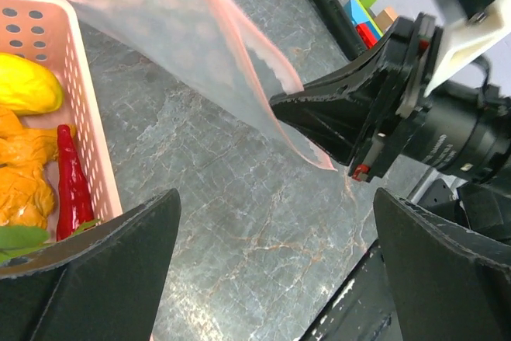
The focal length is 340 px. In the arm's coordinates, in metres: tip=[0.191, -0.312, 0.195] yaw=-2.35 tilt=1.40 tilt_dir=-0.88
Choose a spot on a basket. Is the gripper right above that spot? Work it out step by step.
Basket: at (18, 20)
Spot straight below the gripper: (174, 265)
Gap right in the picture ~ -0.149 m
Gap up in the picture ~ 0.147 m
Picture right, in the arm's axes = (cos(yaw), sin(yaw)) = (cos(-2.35), sin(-2.35)) = (-0.703, -0.711)
Picture up, in the arm's axes = (-sin(yaw), cos(yaw)) = (0.711, -0.703)
Move = gap right * picture right + gap up * picture up = -0.149 * (-0.703, -0.711) + 0.147 * (0.711, -0.703) = (0.209, 0.003) m
Goal = tip + move = (0.191, -0.312) + (0.209, 0.003) = (0.400, -0.309) m
Distance to move = sqrt(0.209**2 + 0.003**2) = 0.209 m
Lined up (within 0.02 m)? 0.209 >= 0.02, so no
